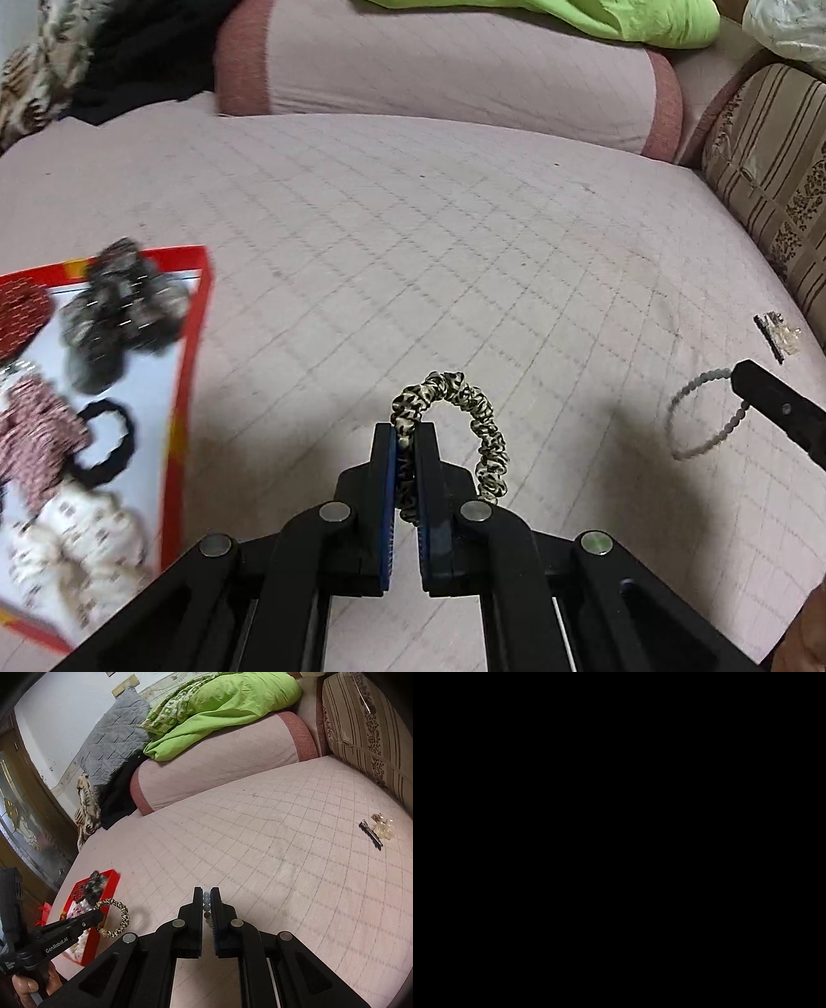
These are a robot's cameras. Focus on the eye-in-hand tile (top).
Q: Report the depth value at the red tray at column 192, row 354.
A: ~207 mm
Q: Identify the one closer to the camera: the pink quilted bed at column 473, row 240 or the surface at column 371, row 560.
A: the surface at column 371, row 560
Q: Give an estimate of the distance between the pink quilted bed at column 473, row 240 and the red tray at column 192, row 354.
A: ~235 mm
